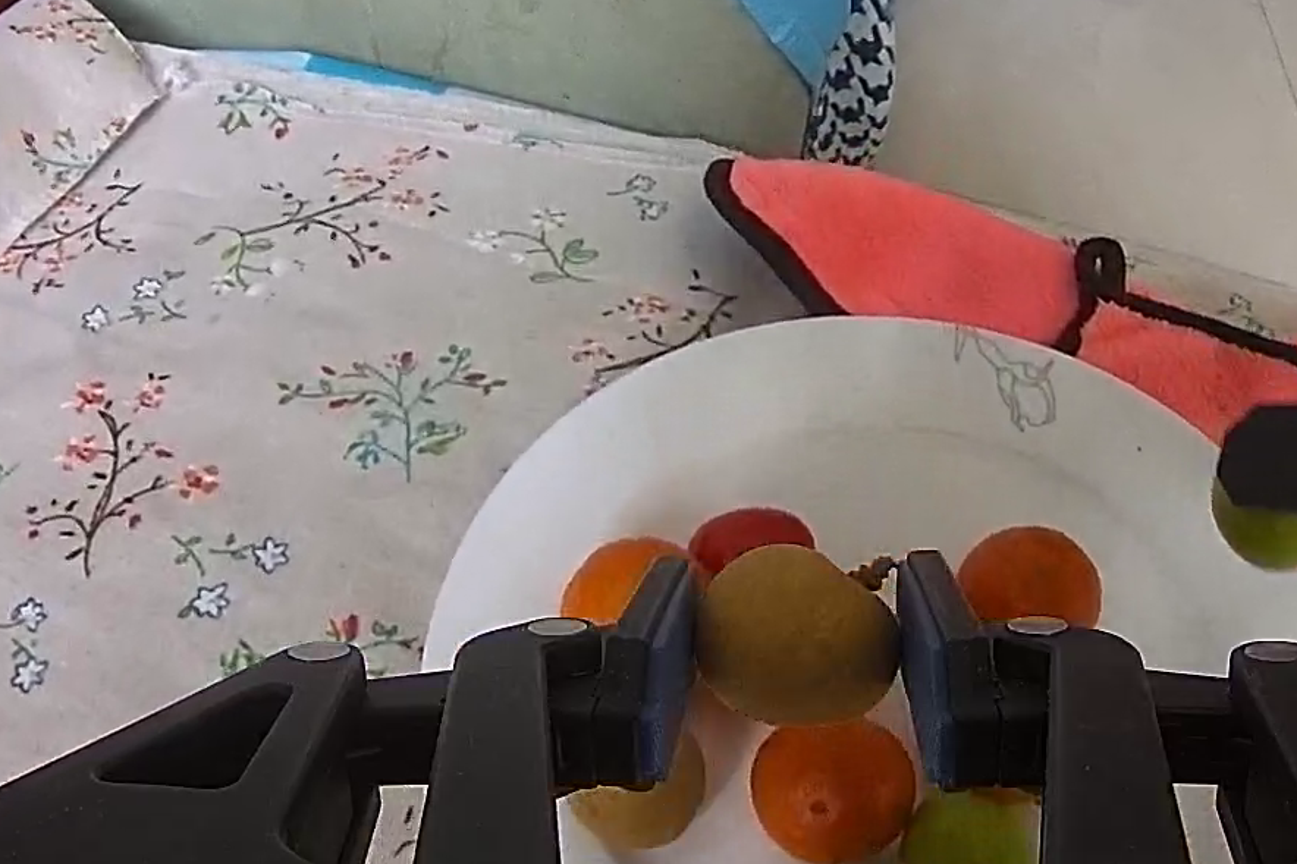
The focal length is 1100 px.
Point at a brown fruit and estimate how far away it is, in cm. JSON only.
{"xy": [793, 644], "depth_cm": 13.4}
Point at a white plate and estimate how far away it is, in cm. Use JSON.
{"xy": [898, 439], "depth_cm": 26.7}
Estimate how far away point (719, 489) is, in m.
0.250
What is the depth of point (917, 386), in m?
0.275
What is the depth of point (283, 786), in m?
0.070
